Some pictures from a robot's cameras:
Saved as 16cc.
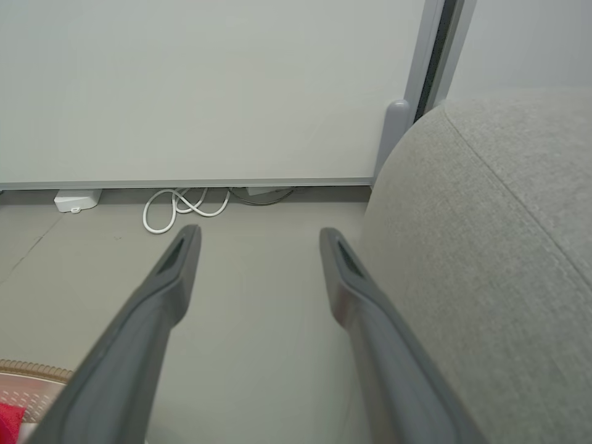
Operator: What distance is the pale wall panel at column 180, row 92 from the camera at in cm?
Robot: 52
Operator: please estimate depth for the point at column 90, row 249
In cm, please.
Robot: 58
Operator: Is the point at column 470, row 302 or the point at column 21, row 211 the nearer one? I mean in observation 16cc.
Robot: point at column 470, row 302
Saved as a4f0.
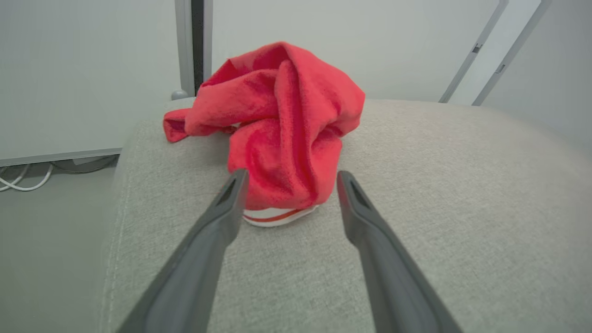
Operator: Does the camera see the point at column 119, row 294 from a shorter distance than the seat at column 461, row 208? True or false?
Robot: True
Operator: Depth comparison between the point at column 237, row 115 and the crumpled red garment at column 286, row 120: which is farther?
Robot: point at column 237, row 115
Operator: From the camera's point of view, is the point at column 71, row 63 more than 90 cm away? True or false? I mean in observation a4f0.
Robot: False
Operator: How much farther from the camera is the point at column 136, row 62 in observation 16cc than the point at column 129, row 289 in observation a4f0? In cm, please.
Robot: 34
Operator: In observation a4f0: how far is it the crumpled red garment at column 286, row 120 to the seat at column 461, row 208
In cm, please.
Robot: 21
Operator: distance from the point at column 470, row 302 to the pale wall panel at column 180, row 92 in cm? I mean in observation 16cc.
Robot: 54
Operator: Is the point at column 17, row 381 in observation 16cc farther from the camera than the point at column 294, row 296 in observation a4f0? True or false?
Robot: True
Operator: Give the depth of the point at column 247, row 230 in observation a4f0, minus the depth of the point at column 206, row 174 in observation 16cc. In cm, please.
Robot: -47
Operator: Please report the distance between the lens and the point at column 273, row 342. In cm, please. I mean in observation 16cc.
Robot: 46
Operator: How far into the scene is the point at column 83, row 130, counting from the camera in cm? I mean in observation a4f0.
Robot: 53
